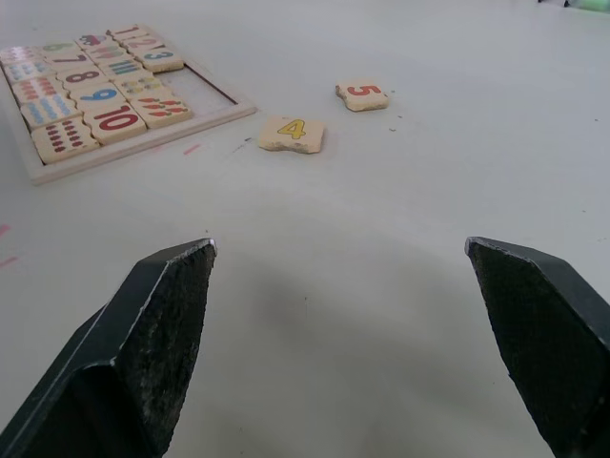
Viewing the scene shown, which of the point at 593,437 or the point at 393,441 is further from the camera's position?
the point at 393,441

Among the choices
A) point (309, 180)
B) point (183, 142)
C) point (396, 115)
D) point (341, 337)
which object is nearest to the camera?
point (341, 337)

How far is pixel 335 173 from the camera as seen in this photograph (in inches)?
7.45

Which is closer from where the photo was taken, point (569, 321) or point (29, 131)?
point (569, 321)

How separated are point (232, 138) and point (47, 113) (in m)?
0.114

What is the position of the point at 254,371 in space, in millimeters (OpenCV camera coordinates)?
(-15, 42, 110)

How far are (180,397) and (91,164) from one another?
0.159m

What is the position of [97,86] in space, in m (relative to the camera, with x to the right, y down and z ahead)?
(-0.139, -0.094, 0.248)

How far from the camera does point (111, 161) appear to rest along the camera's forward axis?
196 millimetres

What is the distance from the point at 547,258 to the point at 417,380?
5.1cm

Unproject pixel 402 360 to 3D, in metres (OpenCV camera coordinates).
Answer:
(0.029, 0.040, 0.113)

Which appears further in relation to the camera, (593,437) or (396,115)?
(396,115)

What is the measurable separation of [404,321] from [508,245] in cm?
4.6

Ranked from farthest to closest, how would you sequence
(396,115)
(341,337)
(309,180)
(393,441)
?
(396,115), (309,180), (341,337), (393,441)

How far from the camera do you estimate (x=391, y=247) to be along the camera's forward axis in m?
0.150

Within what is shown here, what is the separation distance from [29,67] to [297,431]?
314 millimetres

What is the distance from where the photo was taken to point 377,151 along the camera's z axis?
20.4 cm

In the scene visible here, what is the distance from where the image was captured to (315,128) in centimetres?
21.2

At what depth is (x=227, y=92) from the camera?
24.7 centimetres

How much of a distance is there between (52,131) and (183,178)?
0.088 m

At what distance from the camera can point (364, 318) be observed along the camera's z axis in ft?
0.414

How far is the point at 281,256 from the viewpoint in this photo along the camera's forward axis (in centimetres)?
14.7

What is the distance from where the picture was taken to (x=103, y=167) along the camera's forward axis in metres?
0.192
